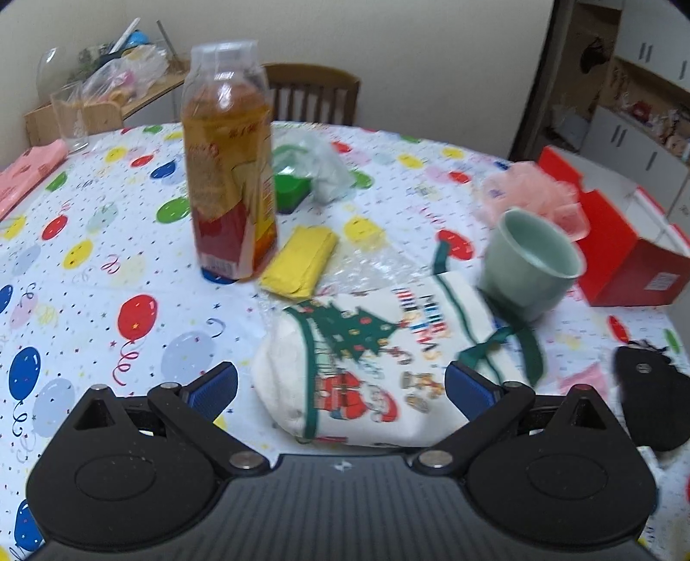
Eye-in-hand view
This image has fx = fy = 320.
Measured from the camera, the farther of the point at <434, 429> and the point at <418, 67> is the point at <418, 67>.
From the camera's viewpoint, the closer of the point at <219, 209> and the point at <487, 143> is the point at <219, 209>.
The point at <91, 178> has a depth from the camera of 37.4 cm.
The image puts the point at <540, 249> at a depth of 27.2 cm.
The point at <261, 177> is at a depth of 21.7 cm.
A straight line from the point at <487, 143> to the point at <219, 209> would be 135.1 cm long.
